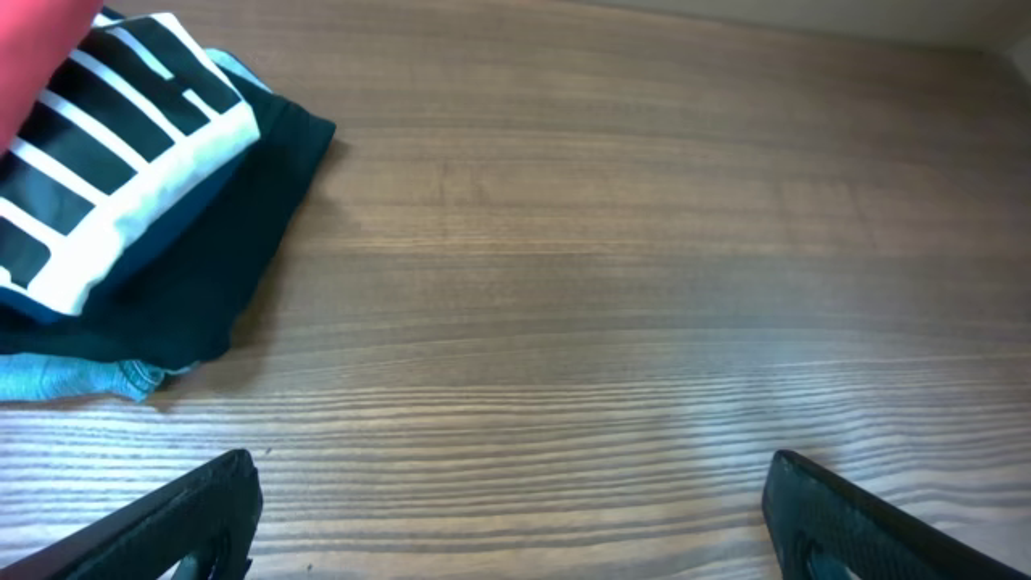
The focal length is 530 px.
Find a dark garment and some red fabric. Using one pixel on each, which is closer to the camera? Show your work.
Dark garment: at (158, 323), depth ≈ 31.6 cm
Red fabric: at (44, 24), depth ≈ 24.8 cm
Comparison: 24.8 < 31.6
Answer: red fabric
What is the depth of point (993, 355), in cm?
53.4
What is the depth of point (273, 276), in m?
0.410
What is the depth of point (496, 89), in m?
0.560
